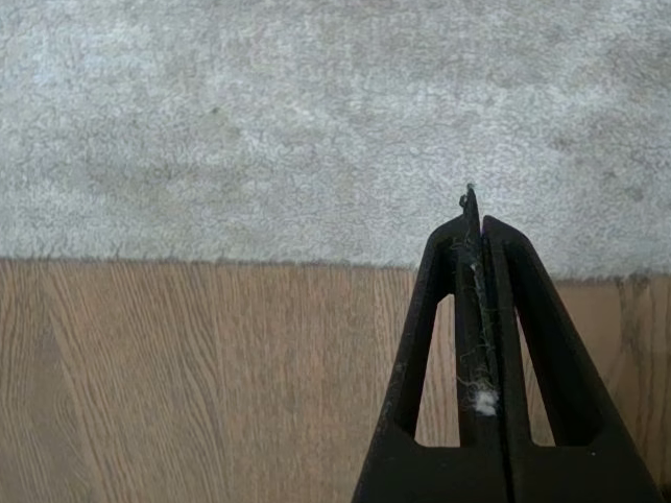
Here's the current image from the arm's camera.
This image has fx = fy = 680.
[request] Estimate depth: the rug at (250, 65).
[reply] about 45.1 centimetres
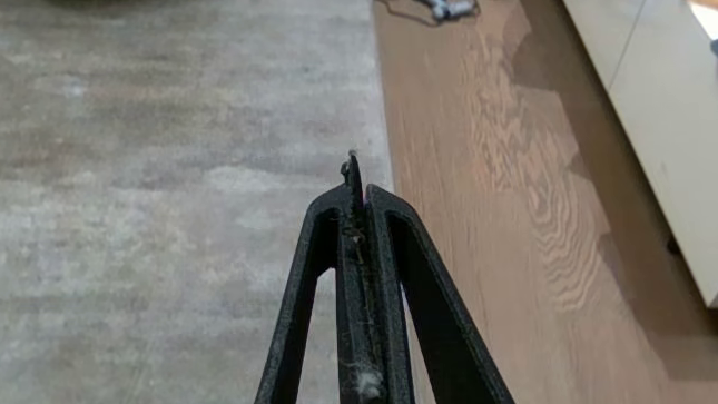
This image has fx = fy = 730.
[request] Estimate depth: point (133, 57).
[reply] about 173.3 centimetres
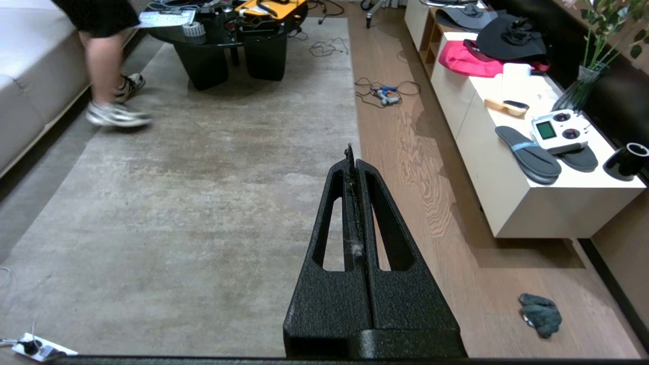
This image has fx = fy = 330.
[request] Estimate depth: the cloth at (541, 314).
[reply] about 110.1 centimetres
